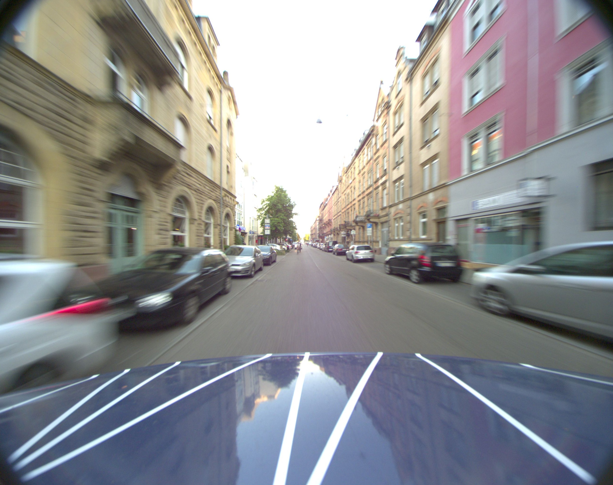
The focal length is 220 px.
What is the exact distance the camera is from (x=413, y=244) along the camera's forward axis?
17.3 m

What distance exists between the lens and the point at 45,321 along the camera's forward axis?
182 cm

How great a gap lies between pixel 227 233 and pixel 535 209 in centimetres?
1851

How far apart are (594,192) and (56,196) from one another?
1516cm

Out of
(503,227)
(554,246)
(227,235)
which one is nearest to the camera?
(554,246)

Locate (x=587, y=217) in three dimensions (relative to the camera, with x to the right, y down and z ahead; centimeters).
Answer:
(878, -86, 676)

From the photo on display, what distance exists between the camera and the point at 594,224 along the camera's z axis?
22.4 ft

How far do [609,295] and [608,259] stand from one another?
1.68 ft

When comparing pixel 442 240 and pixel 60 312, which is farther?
pixel 442 240

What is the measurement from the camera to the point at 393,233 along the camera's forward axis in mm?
20901

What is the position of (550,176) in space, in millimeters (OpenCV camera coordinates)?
(8627, -2442, 7649)

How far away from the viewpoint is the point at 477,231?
36.4 feet

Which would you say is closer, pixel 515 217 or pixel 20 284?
pixel 20 284

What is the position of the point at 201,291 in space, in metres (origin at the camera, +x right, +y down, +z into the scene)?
(-2.36, 1.02, 4.78)

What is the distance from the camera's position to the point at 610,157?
20.2ft

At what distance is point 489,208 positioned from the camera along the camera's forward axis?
10.3 meters

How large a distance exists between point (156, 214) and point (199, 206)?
3.82 meters

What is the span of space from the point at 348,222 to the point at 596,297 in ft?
129

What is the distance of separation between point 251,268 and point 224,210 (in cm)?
869

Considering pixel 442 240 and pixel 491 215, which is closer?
pixel 491 215

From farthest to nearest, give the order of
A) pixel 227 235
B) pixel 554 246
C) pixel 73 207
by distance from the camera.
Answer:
1. pixel 227 235
2. pixel 554 246
3. pixel 73 207

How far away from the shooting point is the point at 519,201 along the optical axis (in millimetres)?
8838

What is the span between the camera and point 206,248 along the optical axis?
1379 centimetres
